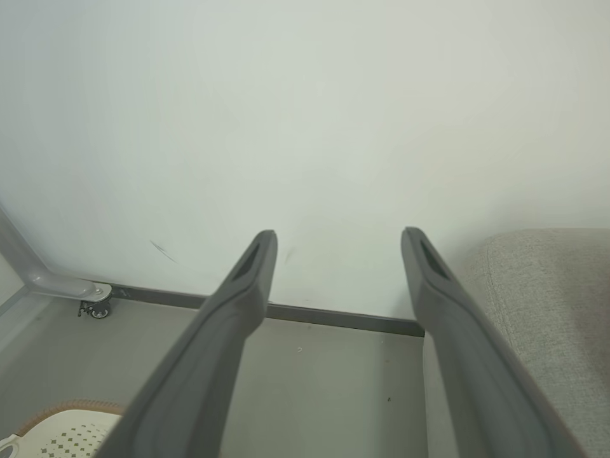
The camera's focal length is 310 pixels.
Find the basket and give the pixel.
(55, 432)

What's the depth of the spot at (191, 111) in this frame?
412 mm.

